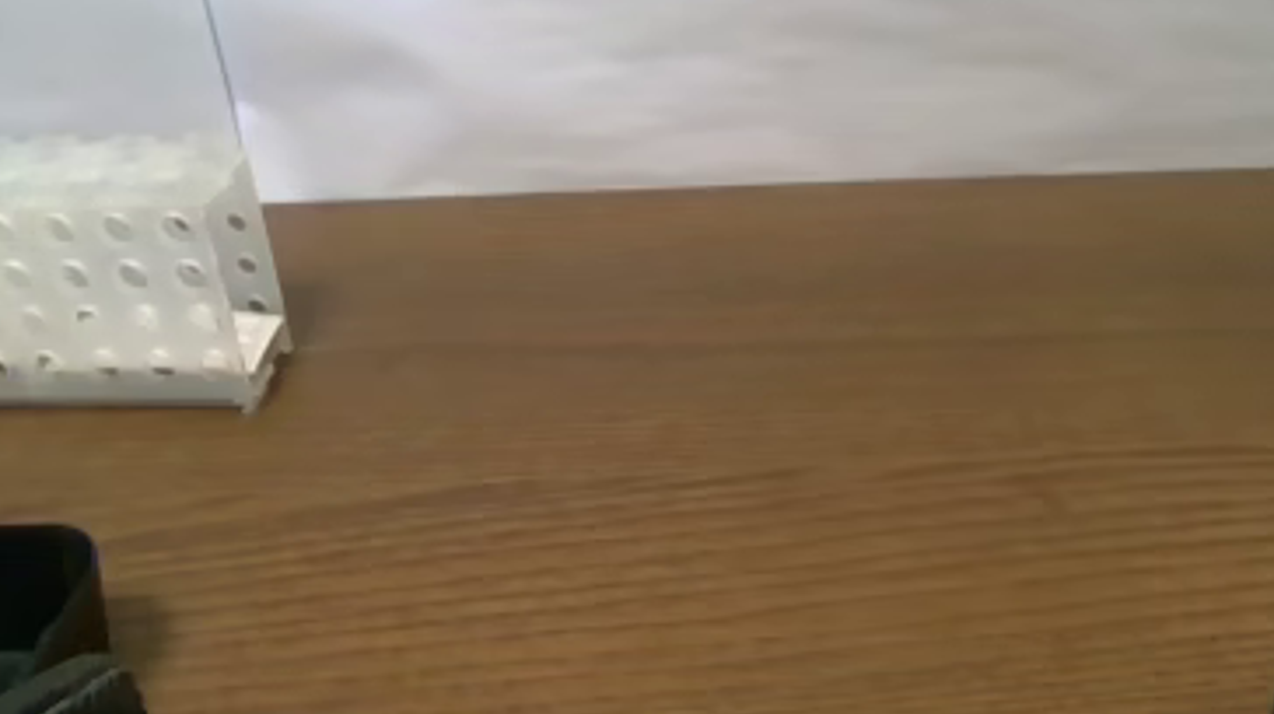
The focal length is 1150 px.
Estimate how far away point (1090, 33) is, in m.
0.59
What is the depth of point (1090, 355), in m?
0.47
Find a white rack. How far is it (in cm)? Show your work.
Position in the image: (12, 274)
Endpoints: (5, 141), (5, 404)
Span in pixels = 404 - 141 = 263 px
Physical span ≈ 10.3 cm
Depth = focal length * physical span / span in pixels = 1150 * 10.3 / 263 = 45.0 cm
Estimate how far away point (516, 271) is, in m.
0.55
